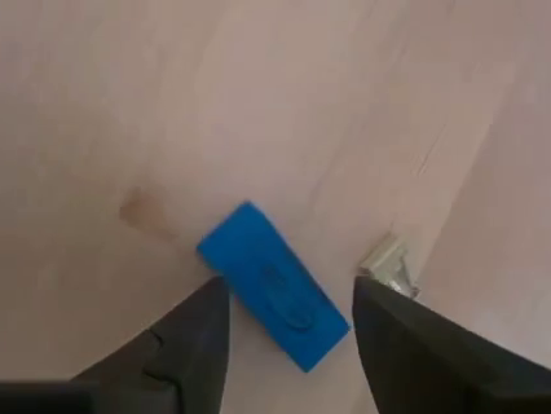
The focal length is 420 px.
How wide should I open the fingers to get around the small blue block?
About 0.8 in.
How far does the camera sit from the small blue block?
About 4.6 in.
